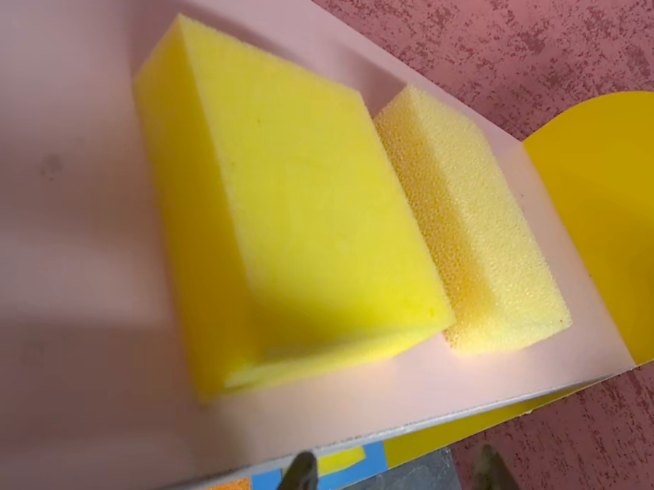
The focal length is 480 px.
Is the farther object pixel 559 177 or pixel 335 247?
pixel 559 177

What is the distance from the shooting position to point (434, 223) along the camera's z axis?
7.50 inches

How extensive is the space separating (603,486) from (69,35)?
801 millimetres

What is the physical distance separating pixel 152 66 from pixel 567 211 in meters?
0.357

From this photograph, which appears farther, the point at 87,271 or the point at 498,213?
the point at 498,213

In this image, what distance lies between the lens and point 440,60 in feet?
1.409

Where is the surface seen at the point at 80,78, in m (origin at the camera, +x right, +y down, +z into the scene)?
(-0.061, -0.040, 0.129)

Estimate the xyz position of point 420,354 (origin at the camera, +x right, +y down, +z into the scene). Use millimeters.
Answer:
(34, 35, 168)

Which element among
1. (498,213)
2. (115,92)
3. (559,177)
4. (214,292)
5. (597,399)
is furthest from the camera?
(597,399)

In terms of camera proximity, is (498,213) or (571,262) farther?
(571,262)

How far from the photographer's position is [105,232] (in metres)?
0.114

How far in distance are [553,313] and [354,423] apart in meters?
0.113

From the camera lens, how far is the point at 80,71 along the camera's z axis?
129mm

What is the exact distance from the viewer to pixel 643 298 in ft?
1.096

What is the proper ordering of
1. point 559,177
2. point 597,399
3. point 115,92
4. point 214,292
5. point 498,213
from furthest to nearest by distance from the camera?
point 597,399, point 559,177, point 498,213, point 115,92, point 214,292

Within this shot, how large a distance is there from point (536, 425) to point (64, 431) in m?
0.798

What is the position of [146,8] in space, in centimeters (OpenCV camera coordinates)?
(-5.6, -7.1, 15.7)

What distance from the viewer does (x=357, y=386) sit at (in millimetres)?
142

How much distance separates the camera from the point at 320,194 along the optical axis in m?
0.127

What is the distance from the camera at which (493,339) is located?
0.581 feet

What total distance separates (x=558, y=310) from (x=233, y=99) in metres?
0.165

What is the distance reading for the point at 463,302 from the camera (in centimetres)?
17.8

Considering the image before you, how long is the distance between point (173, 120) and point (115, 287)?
0.127 feet
